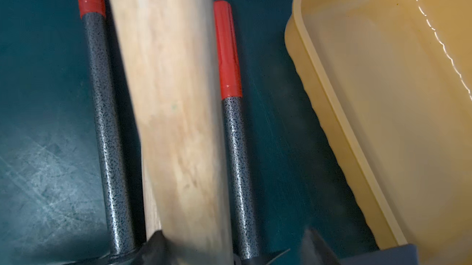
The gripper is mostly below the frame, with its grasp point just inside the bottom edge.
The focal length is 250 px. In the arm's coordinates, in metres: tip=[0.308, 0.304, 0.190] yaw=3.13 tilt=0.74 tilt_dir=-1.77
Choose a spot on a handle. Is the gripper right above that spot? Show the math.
Handle: at (168, 73)
Going straight down, the gripper lands at: (229, 254)
Gap right in the image ≈ -0.024 m
Gap up in the image ≈ 0.050 m
Image right, in the arm's axes = (cos(yaw), sin(yaw)) = (cos(3.13), sin(3.13)) = (-1.000, 0.012)
Image up, in the arm's axes = (-sin(yaw), cos(yaw)) = (-0.012, -1.000)
Move = gap right × image right + gap up × image up = -0.024 × (-1.000, 0.012) + 0.050 × (-0.012, -1.000) = (0.023, -0.050) m
Goal = tip + move = (0.308, 0.304) + (0.023, -0.050) = (0.331, 0.254) m
Distance to move = √(0.023² + (-0.050)²) = 0.055 m
Lined up (within 0.02 m)? 0.055 ≥ 0.02, so no
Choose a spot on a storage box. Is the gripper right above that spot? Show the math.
Storage box: at (428, 129)
Going straight down, the gripper lands at: (229, 254)
Gap right in the image ≈ 0.289 m
Gap up in the image ≈ 0.089 m
Image right, in the arm's axes = (cos(yaw), sin(yaw)) = (cos(3.13), sin(3.13)) = (-1.000, 0.012)
Image up, in the arm's axes = (-sin(yaw), cos(yaw)) = (-0.012, -1.000)
Move = gap right × image right + gap up × image up = 0.289 × (-1.000, 0.012) + 0.089 × (-0.012, -1.000) = (-0.290, -0.086) m
Goal = tip + move = (0.308, 0.304) + (-0.290, -0.086) = (0.018, 0.218) m
Distance to move = √((-0.290)² + (-0.086)²) = 0.302 m
Lined up (within 0.02 m)? 0.302 ≥ 0.02, so no
